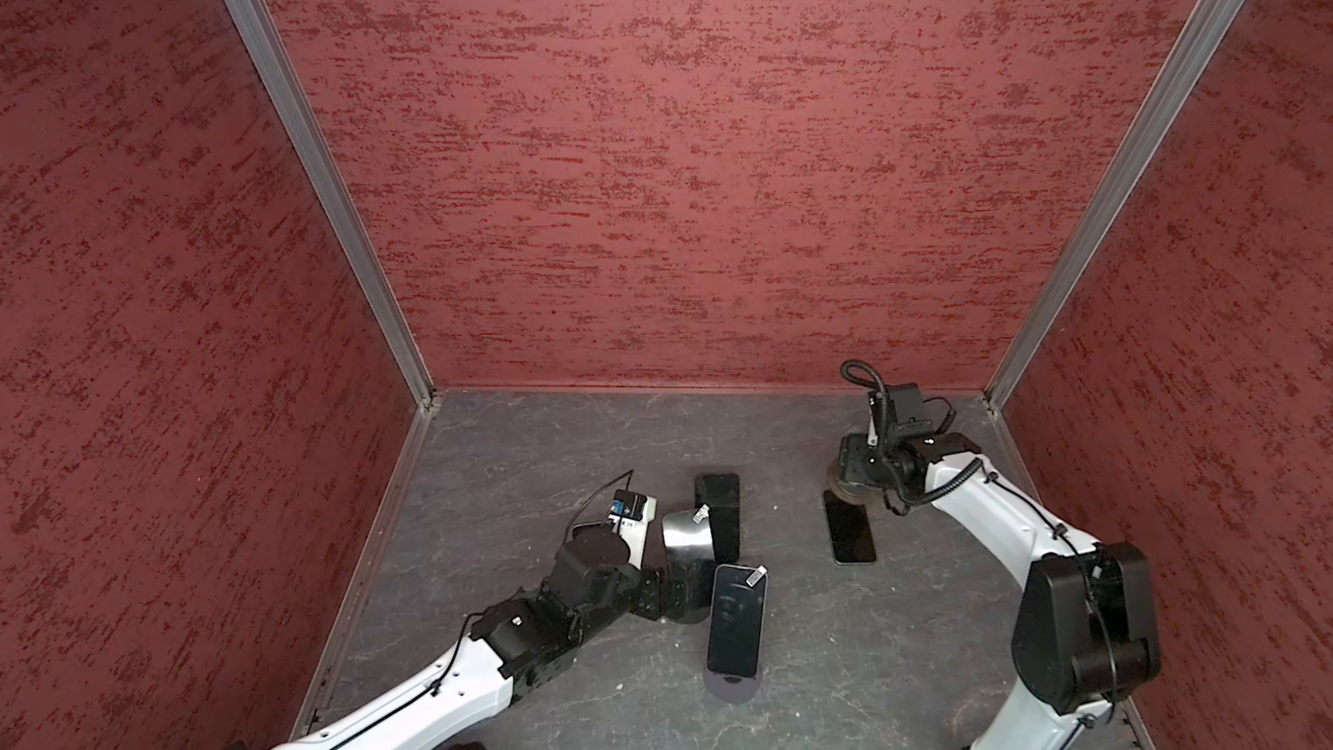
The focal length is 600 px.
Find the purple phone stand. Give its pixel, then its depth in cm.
(733, 688), 86.0 cm
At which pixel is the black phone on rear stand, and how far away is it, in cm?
(723, 492), 93.8 cm
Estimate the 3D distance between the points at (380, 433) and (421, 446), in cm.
8.3
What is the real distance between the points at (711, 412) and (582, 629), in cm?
67.0
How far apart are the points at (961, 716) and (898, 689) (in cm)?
8.8
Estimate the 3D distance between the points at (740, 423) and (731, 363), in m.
0.12
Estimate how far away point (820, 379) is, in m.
1.25
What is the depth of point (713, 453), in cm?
113.8
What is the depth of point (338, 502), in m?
0.97
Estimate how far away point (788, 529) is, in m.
1.03
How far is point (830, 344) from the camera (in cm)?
116.9
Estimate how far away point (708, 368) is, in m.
1.22
